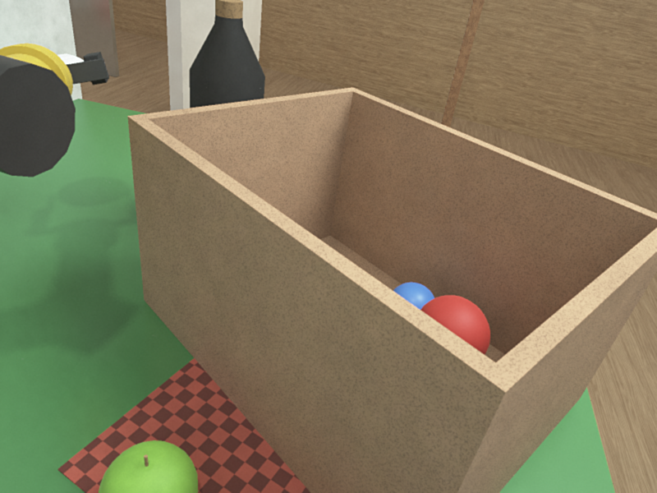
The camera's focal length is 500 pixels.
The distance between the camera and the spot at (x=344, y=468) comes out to 35.9 centimeters.
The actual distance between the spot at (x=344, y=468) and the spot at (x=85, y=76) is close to 42.7 centimeters.
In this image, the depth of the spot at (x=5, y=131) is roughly 29.5 centimeters.
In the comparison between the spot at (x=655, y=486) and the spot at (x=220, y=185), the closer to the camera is the spot at (x=220, y=185).
